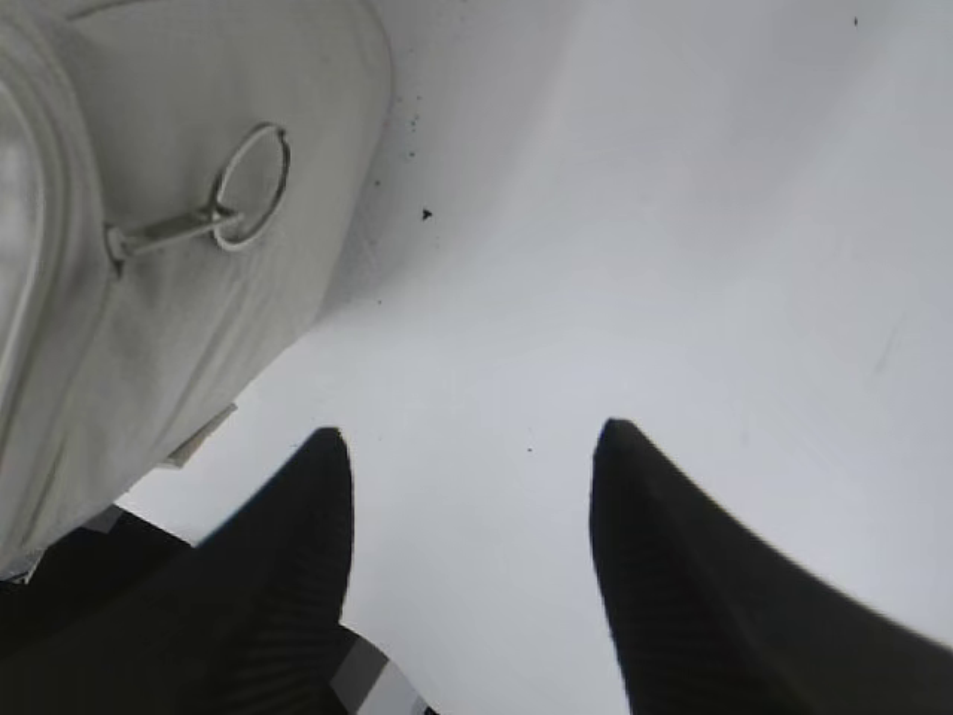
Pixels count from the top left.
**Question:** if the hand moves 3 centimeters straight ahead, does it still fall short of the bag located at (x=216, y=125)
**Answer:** Yes.

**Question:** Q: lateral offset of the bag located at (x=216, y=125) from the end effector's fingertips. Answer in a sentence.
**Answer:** Seen from the wrist camera, the bag located at (x=216, y=125) is offset from the fingertips by 2.0 inches to the left.

